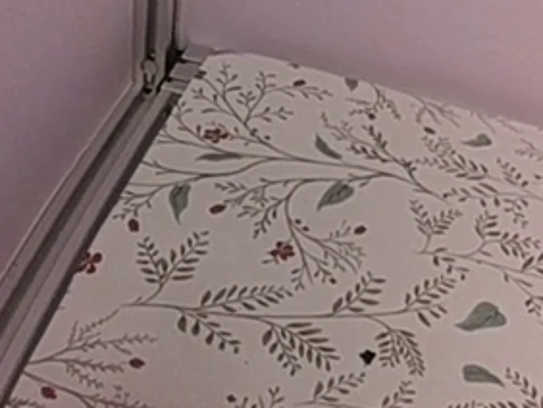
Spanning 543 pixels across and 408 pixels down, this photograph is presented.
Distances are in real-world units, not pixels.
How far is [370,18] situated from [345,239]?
7.88 inches

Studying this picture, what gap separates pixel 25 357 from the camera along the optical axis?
298mm

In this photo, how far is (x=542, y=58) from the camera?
18.68 inches

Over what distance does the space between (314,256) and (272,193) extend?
5.5 centimetres

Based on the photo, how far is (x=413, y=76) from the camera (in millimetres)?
512

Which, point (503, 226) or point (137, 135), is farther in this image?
point (137, 135)

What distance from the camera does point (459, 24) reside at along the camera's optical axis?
474mm

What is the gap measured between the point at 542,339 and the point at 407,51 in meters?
0.257

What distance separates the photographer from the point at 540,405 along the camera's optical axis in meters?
0.307

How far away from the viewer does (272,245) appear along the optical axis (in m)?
0.369

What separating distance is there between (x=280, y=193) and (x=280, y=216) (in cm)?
2.1

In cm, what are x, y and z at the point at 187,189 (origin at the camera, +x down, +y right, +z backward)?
(-0.9, -5.0, -39.3)

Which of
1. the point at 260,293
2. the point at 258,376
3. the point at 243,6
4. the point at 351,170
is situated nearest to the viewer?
the point at 258,376

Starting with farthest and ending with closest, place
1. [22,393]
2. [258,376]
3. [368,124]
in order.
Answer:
[368,124] → [258,376] → [22,393]

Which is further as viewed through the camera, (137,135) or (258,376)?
(137,135)

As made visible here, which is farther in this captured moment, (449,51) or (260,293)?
(449,51)

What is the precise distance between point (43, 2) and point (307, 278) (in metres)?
0.212

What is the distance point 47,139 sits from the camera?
39.4 centimetres

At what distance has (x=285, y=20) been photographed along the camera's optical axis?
50.6 cm

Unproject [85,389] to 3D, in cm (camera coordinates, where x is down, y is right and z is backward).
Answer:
(8.5, -8.7, -28.8)

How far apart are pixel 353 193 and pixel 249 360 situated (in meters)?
0.142

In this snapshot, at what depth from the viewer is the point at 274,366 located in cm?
31.1

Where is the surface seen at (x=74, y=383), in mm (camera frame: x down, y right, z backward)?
(83, -92, -289)
